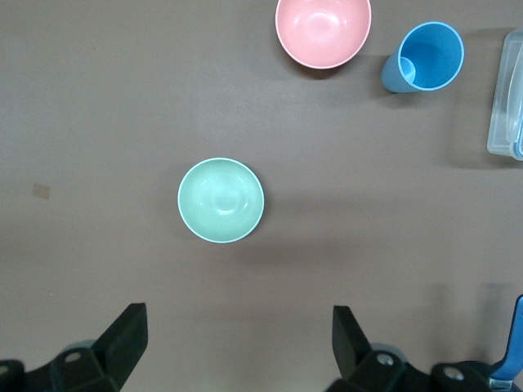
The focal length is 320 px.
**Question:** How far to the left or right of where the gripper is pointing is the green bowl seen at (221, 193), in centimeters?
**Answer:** left 5.7

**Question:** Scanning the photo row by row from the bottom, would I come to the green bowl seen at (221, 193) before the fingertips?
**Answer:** no

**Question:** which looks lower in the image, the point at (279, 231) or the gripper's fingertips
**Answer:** the gripper's fingertips

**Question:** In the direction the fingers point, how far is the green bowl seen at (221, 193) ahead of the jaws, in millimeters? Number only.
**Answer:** 377

